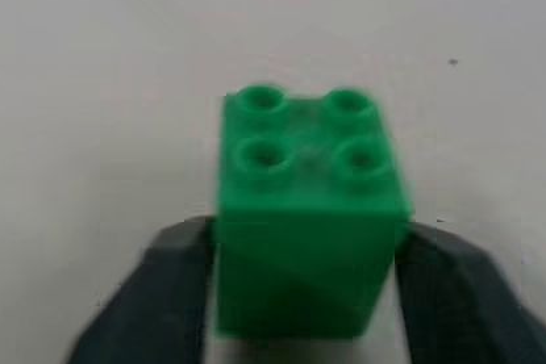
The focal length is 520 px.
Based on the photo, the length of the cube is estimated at 48 mm.
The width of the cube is 31 mm.
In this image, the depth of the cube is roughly 84 mm.
